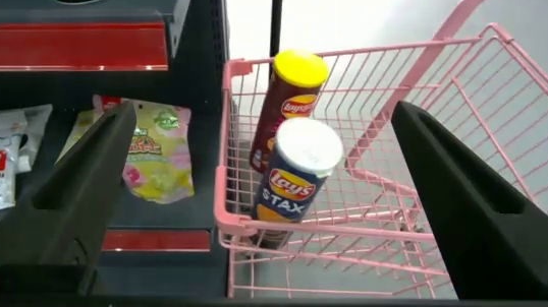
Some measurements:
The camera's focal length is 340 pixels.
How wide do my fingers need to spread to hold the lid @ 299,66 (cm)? approximately 6.8 centimeters
